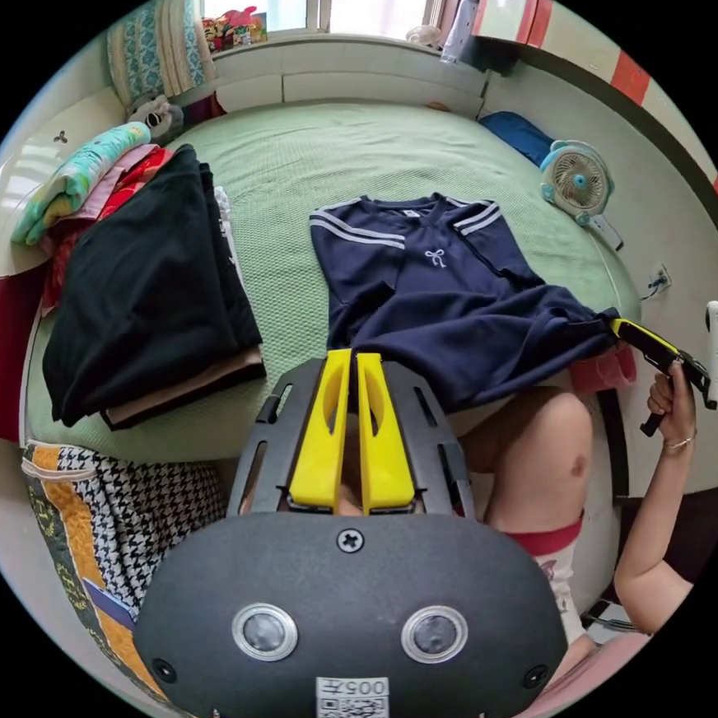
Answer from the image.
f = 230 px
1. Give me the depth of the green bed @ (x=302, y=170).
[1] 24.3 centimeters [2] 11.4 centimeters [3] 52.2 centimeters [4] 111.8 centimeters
[3]
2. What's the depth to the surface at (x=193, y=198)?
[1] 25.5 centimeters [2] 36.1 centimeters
[1]
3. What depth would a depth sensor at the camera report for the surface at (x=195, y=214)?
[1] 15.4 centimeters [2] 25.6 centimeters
[2]
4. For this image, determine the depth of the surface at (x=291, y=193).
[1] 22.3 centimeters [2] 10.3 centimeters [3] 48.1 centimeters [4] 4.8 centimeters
[3]
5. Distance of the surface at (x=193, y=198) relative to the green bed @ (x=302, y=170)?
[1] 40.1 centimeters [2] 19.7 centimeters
[1]
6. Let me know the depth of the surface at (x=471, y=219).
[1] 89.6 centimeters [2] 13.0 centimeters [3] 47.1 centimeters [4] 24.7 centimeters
[3]
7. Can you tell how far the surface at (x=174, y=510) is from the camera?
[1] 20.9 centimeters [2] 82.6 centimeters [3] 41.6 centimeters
[3]
